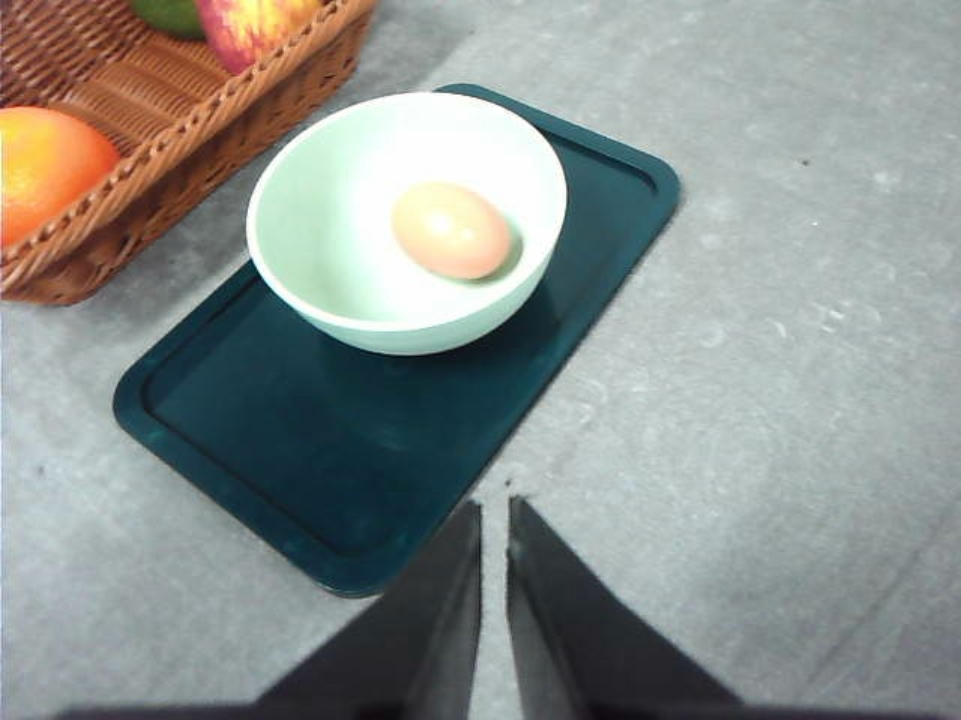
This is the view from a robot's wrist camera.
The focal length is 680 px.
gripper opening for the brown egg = 5.6 centimetres
